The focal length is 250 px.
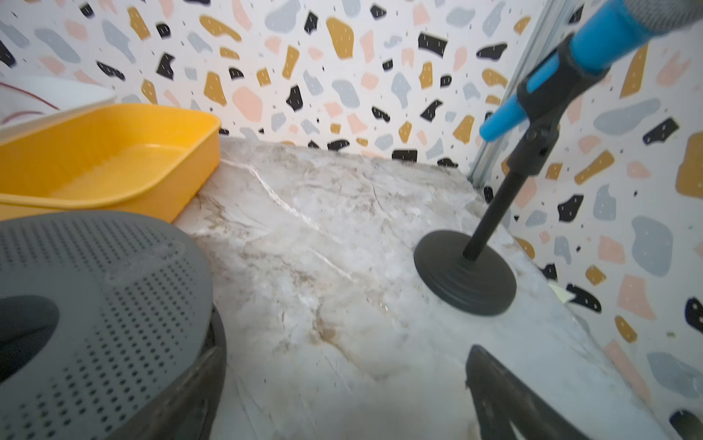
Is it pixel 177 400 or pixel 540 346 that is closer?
pixel 177 400

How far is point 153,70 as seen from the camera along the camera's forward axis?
0.448 metres

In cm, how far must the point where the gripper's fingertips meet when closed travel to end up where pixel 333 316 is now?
13.8

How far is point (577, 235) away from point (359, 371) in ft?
1.191

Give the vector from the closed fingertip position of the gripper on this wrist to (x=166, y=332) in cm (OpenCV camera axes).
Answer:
(-9.5, 0.7, 3.9)

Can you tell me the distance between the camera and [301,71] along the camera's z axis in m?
0.452

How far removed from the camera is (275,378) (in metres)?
0.182

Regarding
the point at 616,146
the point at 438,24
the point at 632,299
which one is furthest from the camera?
the point at 438,24

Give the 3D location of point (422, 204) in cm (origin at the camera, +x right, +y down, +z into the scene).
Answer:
(12.6, -1.9, 40.4)

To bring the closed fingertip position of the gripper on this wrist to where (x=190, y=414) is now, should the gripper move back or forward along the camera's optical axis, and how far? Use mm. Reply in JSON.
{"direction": "back", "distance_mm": 18}

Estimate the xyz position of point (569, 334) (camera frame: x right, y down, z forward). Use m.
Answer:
(0.228, 0.111, 0.252)

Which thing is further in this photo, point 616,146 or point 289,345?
point 616,146

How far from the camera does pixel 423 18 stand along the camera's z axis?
41.4 centimetres

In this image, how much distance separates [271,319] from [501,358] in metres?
0.206

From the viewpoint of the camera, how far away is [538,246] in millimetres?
403

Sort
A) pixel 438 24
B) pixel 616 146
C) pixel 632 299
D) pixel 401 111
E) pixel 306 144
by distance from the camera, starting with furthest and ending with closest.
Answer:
1. pixel 306 144
2. pixel 401 111
3. pixel 438 24
4. pixel 616 146
5. pixel 632 299

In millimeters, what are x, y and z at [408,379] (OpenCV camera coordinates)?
(50, 120, 196)

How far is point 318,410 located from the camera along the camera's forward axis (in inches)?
6.76

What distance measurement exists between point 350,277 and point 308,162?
0.838ft

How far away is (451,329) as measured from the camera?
0.236 m

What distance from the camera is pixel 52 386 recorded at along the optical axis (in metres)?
0.109

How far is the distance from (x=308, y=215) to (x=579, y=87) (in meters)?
0.282

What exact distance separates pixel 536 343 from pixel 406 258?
14.3 cm

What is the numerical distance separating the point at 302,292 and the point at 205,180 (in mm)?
217

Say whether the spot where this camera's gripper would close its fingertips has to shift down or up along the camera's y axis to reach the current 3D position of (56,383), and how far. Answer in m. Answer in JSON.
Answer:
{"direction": "down", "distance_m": 0.018}

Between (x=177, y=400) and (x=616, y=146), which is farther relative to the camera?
(x=616, y=146)

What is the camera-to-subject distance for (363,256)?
29.2 centimetres
